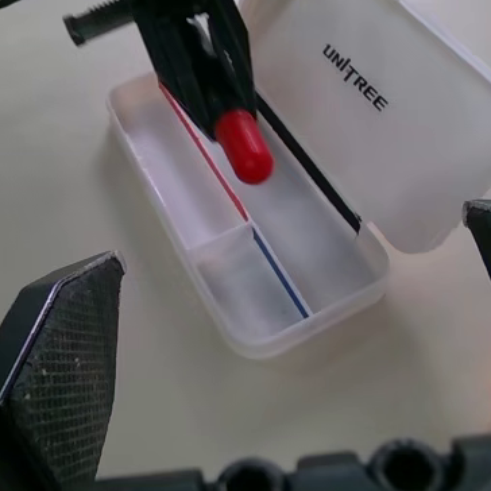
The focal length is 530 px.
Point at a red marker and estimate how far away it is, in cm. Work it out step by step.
Pixel: (236, 130)
Opposite edges: (227, 112), (261, 181)
Size in the image = sqrt((261 - 227)^2 + (181 - 112)^2) = 77 px
Real size ≈ 3.2 cm
Depth = focal length * real size / size in the image = 530 * 3.2 / 77 = 22.0 cm
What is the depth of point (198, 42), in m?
0.227
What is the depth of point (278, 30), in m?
0.310
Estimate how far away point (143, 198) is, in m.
0.298
